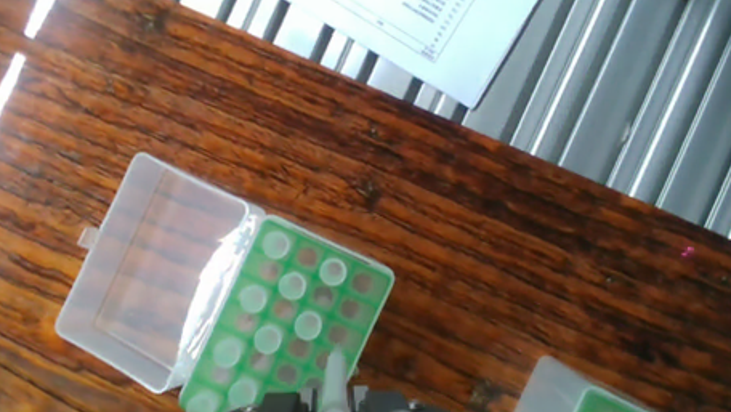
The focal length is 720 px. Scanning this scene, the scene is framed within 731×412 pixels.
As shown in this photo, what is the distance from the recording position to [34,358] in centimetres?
56.0

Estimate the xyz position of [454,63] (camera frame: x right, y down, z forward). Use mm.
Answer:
(68, -110, 559)

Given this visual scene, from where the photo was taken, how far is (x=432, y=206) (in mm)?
559

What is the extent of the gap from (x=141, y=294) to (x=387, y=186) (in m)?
0.197

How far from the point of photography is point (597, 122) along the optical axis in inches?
22.09

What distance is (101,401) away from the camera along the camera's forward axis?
55.9 centimetres

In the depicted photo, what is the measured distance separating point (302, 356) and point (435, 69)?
0.254 metres

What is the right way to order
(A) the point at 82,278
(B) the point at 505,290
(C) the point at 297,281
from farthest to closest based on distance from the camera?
(B) the point at 505,290, (A) the point at 82,278, (C) the point at 297,281

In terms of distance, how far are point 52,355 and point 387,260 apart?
0.888 feet

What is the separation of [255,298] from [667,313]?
32.4 centimetres

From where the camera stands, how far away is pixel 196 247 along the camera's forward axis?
503mm

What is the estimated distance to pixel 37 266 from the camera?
56.1 centimetres

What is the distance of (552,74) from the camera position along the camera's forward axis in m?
0.561

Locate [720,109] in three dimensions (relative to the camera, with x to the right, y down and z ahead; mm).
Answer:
(270, -73, 561)

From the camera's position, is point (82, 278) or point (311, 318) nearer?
point (311, 318)

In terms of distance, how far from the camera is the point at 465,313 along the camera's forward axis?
557mm

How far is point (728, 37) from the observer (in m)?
0.561

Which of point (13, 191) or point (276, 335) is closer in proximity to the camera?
point (276, 335)

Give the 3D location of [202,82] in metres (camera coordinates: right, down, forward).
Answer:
(-0.127, -0.096, 0.561)

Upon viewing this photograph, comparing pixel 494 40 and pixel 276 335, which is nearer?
pixel 276 335

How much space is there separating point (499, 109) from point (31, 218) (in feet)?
1.227

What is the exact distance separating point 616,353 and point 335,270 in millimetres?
259

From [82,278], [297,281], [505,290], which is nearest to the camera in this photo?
[297,281]
